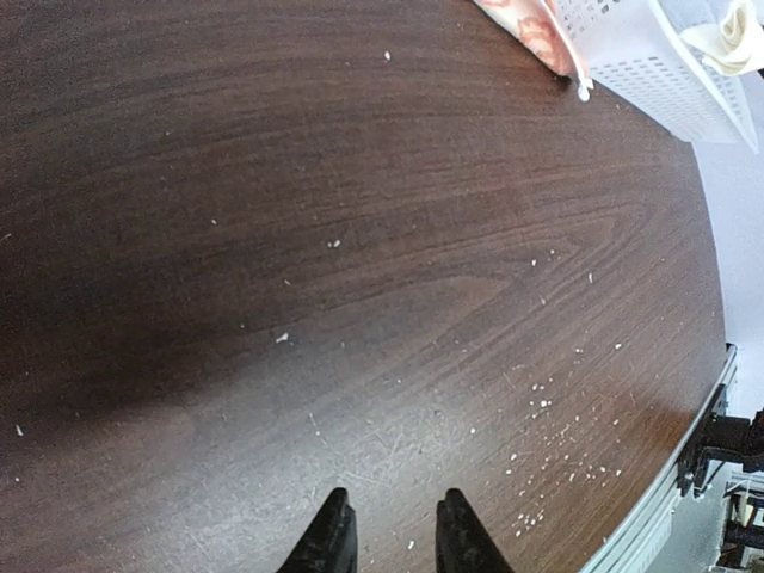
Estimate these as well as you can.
Query: How far forward along the gripper's axis does the cloth at 531,20 sit relative to the gripper's fingertips, in mm? Number only.
Result: 237
Query: Along the tool's up/down axis, how far is the cloth at 531,20 from the gripper's pointing line, in mm? Number only. Count up as positive.
Result: 176
